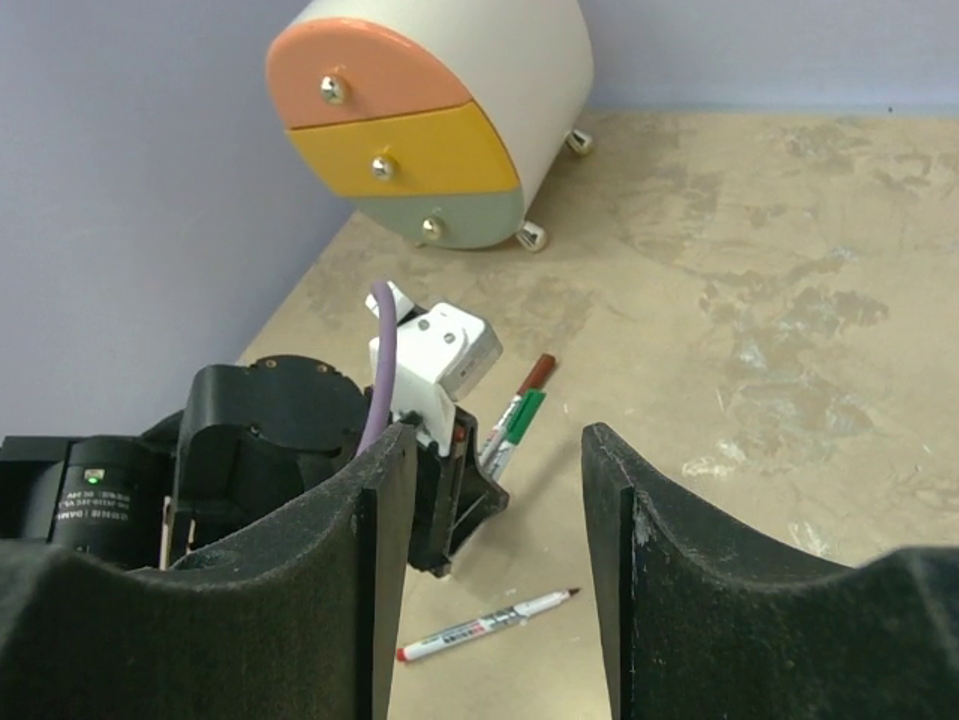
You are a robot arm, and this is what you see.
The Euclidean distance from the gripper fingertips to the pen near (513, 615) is 30 cm.
